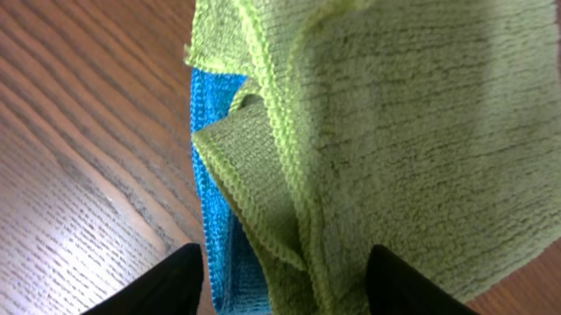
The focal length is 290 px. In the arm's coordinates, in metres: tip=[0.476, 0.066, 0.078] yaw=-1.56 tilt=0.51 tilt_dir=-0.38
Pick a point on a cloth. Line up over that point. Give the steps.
Cloth: at (238, 284)
Spot straight below the gripper: (279, 258)
Offset right in the picture ≈ -0.012 m
Offset up in the picture ≈ -0.017 m
Picture right, in the arm's axes = (cos(yaw), sin(yaw)) = (cos(-1.56), sin(-1.56)) = (0.011, -1.000)
Picture up, in the arm's axes = (-sin(yaw), cos(yaw)) = (1.000, 0.011)
Move = offset right × picture right + offset up × picture up = -0.012 × (0.011, -1.000) + (-0.017) × (1.000, 0.011) = (-0.017, 0.012) m
Target = tip + move = (0.476, 0.066) + (-0.017, 0.012) = (0.459, 0.078) m
Length of the move = √((-0.017)² + 0.012²) = 0.021 m
Lined up before moving (within 0.02 m)? 0.021 ≥ 0.02, so no
